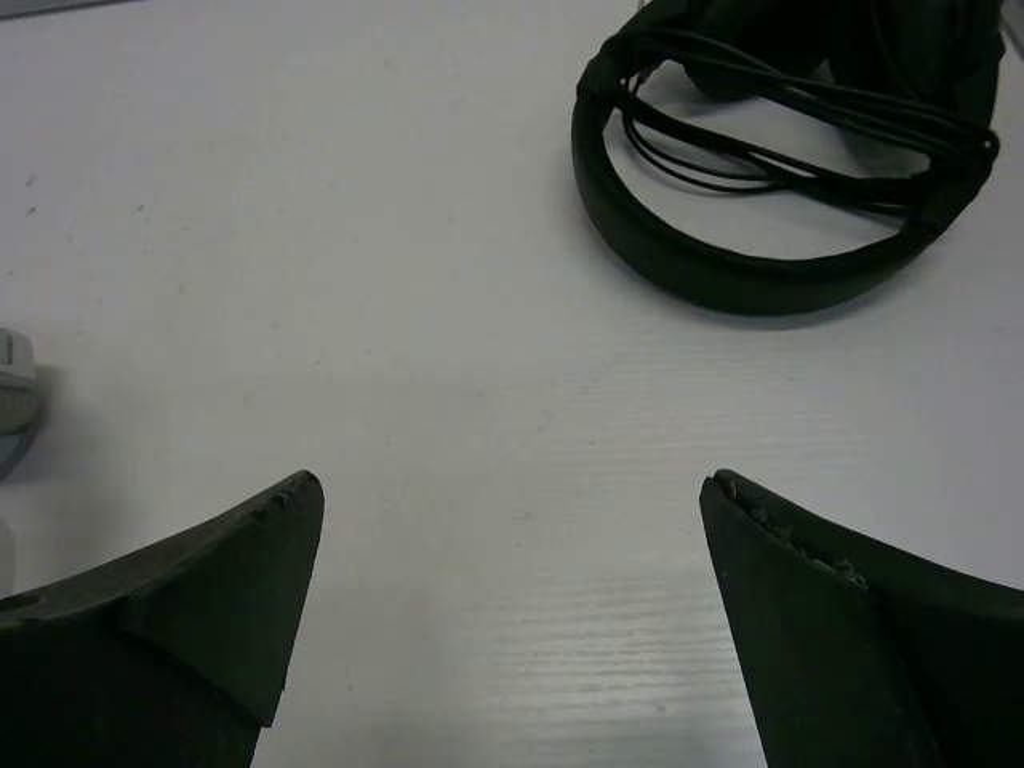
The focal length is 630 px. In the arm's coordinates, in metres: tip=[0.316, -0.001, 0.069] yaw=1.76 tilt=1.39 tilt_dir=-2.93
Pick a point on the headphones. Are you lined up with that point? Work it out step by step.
Headphones: at (912, 63)
Where the gripper would land if it went straight down: (551, 576)
Gap right in the image ≈ 0.156 m
Gap up in the image ≈ 0.179 m
Image right, in the arm's axes = (cos(yaw), sin(yaw)) = (cos(1.76), sin(1.76)) = (-0.188, 0.982)
Image up, in the arm's axes = (-sin(yaw), cos(yaw)) = (-0.982, -0.188)
Move = gap right · image right + gap up · image up = 0.156 · (-0.188, 0.982) + 0.179 · (-0.982, -0.188) = (-0.205, 0.120) m
Goal = tip + move = (0.316, -0.001) + (-0.205, 0.120) = (0.111, 0.119) m
Length of the move = √((-0.205)² + 0.120²) = 0.238 m
Lined up (within 0.02 m)? 0.238 ≥ 0.02, so no
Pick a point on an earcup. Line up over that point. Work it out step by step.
Earcup: at (784, 32)
Where the gripper would land if it went straight down: (551, 576)
Gap right in the image ≈ 0.121 m
Gap up in the image ≈ 0.227 m
Image right, in the arm's axes = (cos(yaw), sin(yaw)) = (cos(1.76), sin(1.76)) = (-0.188, 0.982)
Image up, in the arm's axes = (-sin(yaw), cos(yaw)) = (-0.982, -0.188)
Move = gap right · image right + gap up · image up = 0.121 · (-0.188, 0.982) + 0.227 · (-0.982, -0.188) = (-0.246, 0.076) m
Goal = tip + move = (0.316, -0.001) + (-0.246, 0.076) = (0.070, 0.075) m
Length of the move = √((-0.246)² + 0.076²) = 0.257 m
Lined up already (within 0.02 m)? 0.257 ≥ 0.02, so no
